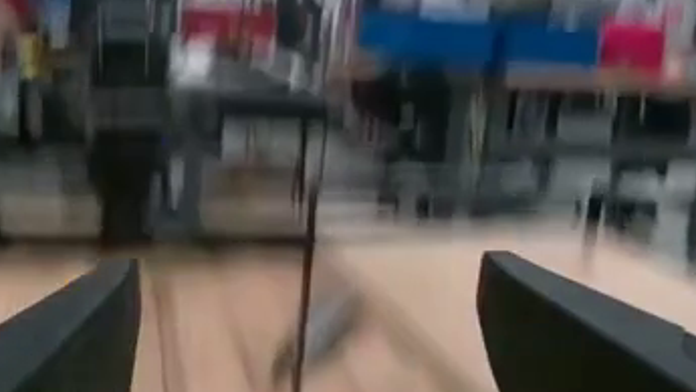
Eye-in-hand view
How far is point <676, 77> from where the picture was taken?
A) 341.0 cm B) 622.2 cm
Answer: A) 341.0 cm
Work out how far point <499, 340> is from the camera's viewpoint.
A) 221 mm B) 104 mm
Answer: B) 104 mm
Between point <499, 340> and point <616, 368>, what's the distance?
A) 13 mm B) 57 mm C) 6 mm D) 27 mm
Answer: D) 27 mm
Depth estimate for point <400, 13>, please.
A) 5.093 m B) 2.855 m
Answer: B) 2.855 m
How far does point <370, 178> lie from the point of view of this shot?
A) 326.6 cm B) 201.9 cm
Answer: A) 326.6 cm
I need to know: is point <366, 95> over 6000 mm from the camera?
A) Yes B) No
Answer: B) No
